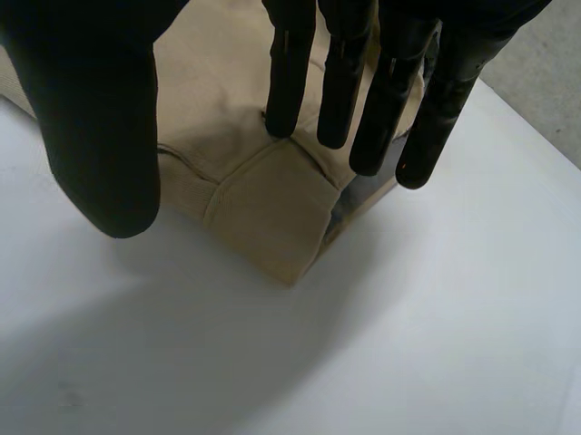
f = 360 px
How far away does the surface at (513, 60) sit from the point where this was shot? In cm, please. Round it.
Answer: 54
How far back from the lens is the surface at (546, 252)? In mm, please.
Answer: 380
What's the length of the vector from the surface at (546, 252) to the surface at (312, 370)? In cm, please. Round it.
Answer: 30
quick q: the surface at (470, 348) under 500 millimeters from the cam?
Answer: yes
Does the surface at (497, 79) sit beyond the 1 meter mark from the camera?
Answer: no
